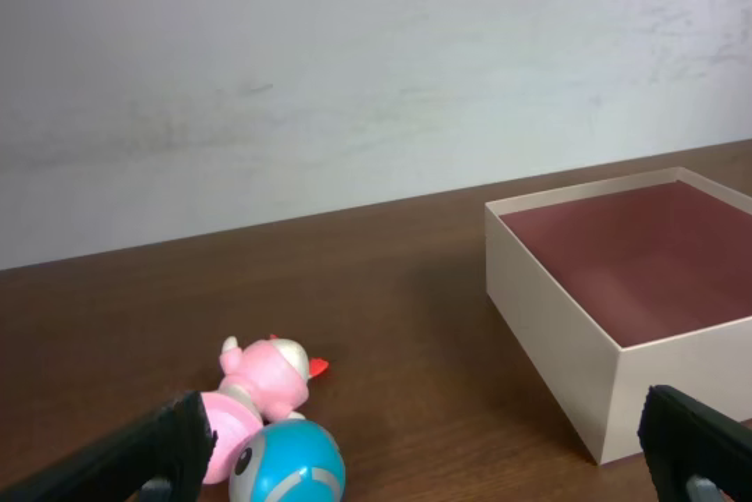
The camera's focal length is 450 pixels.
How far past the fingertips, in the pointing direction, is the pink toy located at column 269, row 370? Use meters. 0.167 meters
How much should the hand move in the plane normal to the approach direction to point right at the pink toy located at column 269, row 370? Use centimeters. Left 10.8 centimeters / down 13.3 centimeters
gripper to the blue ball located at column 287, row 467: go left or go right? Left
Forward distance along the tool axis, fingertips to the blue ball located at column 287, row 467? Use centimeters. 8.1 centimeters
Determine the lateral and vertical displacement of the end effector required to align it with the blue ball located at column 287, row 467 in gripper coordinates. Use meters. Left 0.069 meters / down 0.120 meters
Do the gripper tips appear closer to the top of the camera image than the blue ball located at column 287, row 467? Yes
